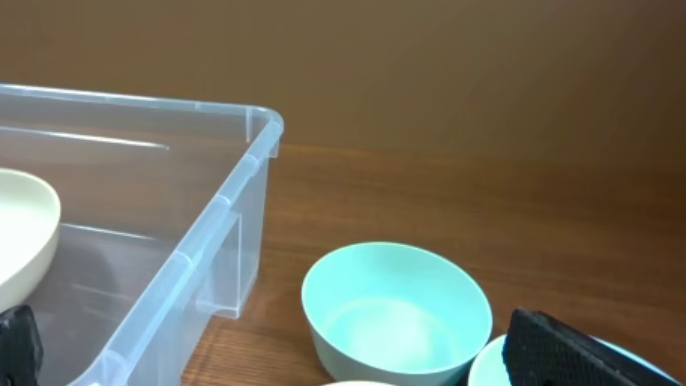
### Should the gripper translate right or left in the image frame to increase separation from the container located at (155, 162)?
right

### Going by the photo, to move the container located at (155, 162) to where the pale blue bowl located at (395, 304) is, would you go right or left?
right

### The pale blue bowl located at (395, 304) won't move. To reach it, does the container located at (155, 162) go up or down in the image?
down

